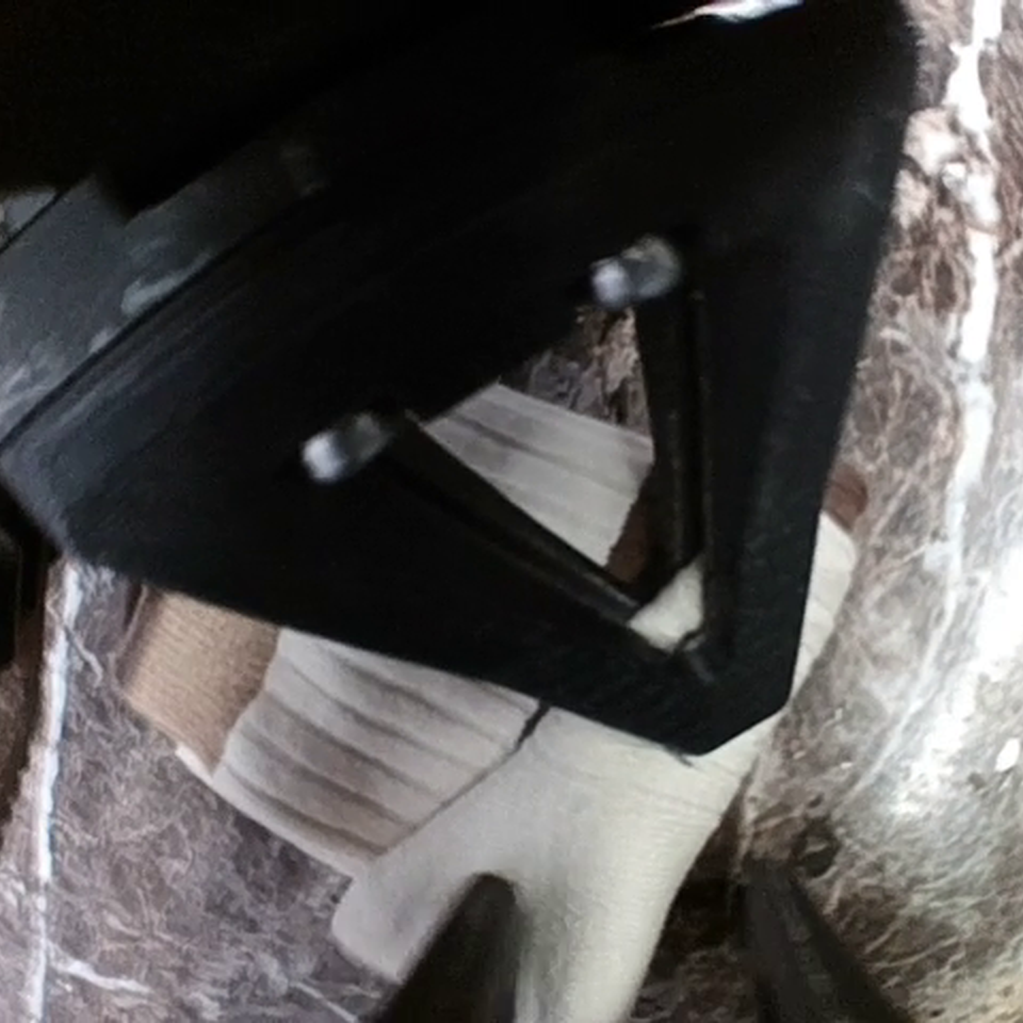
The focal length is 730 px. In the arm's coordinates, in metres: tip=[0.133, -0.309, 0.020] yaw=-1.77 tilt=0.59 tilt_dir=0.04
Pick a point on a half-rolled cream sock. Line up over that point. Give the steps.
Half-rolled cream sock: pixel (589, 819)
Going straight down, the gripper lands at: (632, 896)
Gap right in the image ≈ -0.005 m
Gap up in the image ≈ 0.013 m
Image right, in the arm's axes = (cos(yaw), sin(yaw)) = (cos(-1.77), sin(-1.77)) = (-0.198, -0.980)
Image up, in the arm's axes = (-sin(yaw), cos(yaw)) = (0.980, -0.198)
Move = gap right × image right + gap up × image up = -0.005 × (-0.198, -0.980) + 0.013 × (0.980, -0.198) = (0.014, 0.002) m
Target = tip + move = (0.133, -0.309) + (0.014, 0.002) = (0.147, -0.307) m
Length of the move = √(0.014² + 0.002²) = 0.014 m
Already lined up (within 0.02 m)? 0.014 < 0.02, so yes
